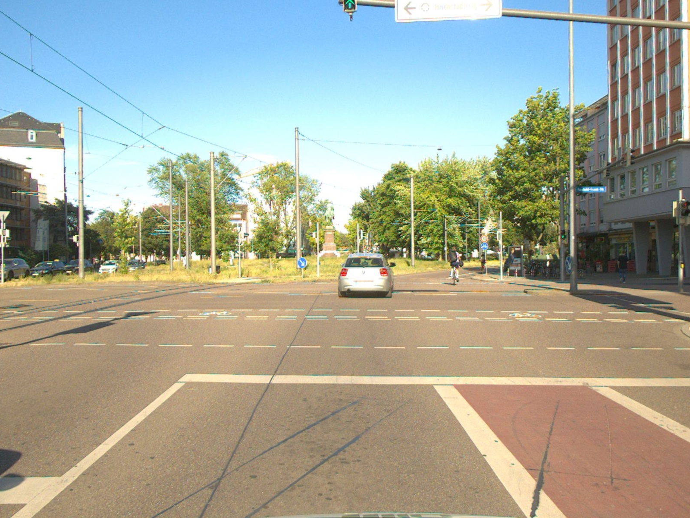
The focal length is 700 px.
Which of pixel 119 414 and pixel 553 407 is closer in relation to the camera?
pixel 119 414

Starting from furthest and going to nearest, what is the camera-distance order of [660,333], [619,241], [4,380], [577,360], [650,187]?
1. [619,241]
2. [650,187]
3. [660,333]
4. [577,360]
5. [4,380]

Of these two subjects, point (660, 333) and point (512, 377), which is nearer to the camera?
point (512, 377)

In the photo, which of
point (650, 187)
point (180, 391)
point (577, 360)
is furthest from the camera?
point (650, 187)

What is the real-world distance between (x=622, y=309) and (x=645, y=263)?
5031 centimetres

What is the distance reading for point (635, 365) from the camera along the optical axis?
31.4 ft

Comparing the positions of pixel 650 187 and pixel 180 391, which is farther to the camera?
pixel 650 187

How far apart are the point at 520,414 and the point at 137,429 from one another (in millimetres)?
3532

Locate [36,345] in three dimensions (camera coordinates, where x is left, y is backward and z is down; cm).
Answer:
(501, -1144, 133)

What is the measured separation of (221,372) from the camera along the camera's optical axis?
884cm

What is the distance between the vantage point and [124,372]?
8.82 metres

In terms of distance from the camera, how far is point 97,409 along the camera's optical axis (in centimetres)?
680

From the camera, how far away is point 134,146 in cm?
2885

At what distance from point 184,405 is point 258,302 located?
13.3 metres

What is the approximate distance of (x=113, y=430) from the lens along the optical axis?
19.8 ft

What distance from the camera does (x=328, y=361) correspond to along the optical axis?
980 cm

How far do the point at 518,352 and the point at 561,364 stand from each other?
1.29 m

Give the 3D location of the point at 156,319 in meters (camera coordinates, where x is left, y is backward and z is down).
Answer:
(4.17, -15.50, 1.28)

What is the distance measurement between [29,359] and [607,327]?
1066cm

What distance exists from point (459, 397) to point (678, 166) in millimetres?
41493

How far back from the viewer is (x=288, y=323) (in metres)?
14.6

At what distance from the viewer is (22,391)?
761 cm

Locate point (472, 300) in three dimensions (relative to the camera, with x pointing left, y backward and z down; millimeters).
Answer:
(-3835, -20873, 1198)
